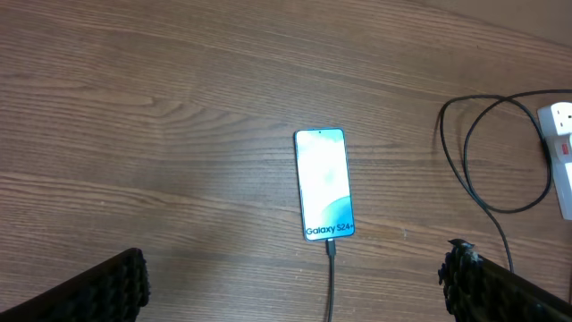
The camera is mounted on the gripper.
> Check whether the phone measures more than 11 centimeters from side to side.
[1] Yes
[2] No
2
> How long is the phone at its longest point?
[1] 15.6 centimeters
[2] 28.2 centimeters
1
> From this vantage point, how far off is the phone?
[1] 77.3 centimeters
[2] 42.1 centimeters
2
